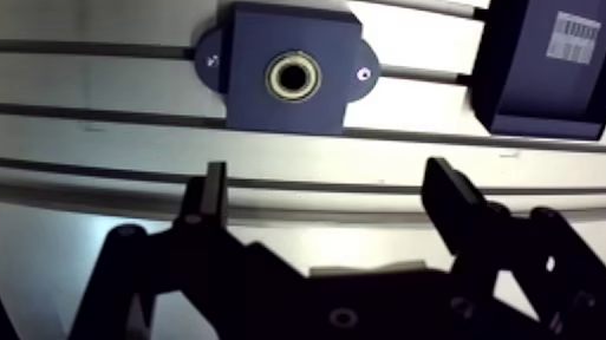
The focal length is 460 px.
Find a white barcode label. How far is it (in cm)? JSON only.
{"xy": [574, 36], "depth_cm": 27.3}
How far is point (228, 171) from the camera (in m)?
0.332
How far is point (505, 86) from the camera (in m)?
0.266
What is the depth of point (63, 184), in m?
0.338
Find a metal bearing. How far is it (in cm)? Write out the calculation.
Location: (293, 78)
Edge pixels: (266, 76), (320, 76)
Apparent size = 320 - 266 = 54 px
Physical size ≈ 3.3 cm
Distance from the camera = focal length × physical size / apparent size = 460 × 3.3 / 54 = 28.1 cm
